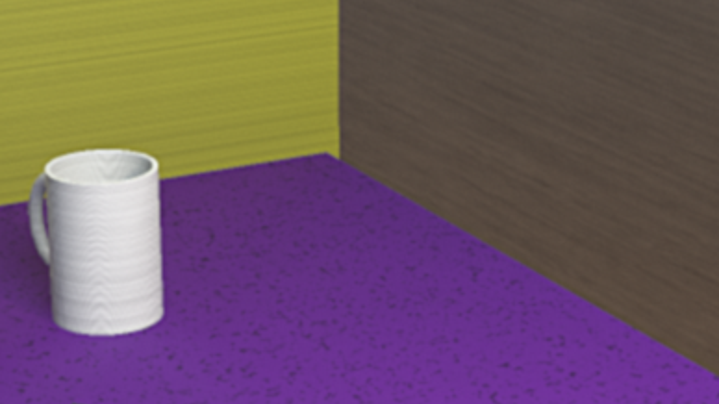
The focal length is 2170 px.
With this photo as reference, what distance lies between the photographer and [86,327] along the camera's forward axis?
1493 millimetres

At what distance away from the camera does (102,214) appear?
146.5 cm

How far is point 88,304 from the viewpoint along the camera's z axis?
1.49 meters

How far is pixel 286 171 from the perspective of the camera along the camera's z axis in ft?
6.02

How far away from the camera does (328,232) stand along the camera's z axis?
1.69 m

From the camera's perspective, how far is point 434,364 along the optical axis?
4.735 feet
